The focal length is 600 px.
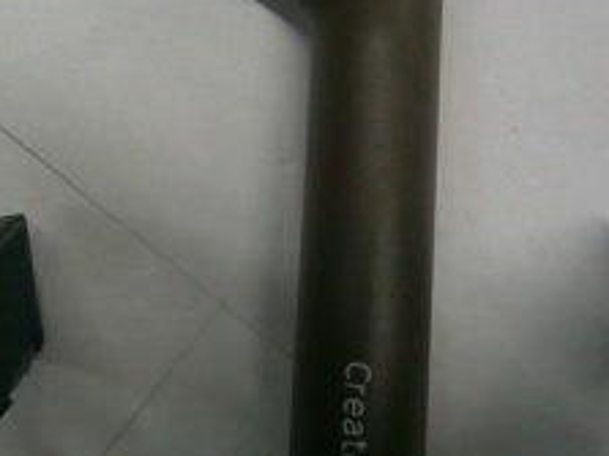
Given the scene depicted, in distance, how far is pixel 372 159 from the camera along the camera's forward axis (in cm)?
8.1

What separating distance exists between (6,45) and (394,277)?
0.235 feet

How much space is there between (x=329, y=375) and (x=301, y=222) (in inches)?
0.86

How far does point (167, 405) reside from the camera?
9.5cm

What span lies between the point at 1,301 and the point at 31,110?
37mm

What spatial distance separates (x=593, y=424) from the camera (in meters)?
0.098

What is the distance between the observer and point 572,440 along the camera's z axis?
3.87 inches

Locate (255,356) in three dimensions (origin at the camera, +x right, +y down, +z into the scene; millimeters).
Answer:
(-8, 21, 96)

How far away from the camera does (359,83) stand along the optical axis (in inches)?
3.25

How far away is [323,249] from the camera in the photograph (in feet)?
0.269

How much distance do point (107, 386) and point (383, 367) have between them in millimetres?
45

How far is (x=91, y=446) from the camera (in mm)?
95

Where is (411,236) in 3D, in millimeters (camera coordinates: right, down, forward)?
(14, 1, 82)

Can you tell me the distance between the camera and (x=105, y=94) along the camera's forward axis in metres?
0.094

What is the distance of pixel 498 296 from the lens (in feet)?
0.319

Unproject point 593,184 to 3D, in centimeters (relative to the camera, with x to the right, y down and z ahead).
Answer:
(4.6, -0.7, 9.8)
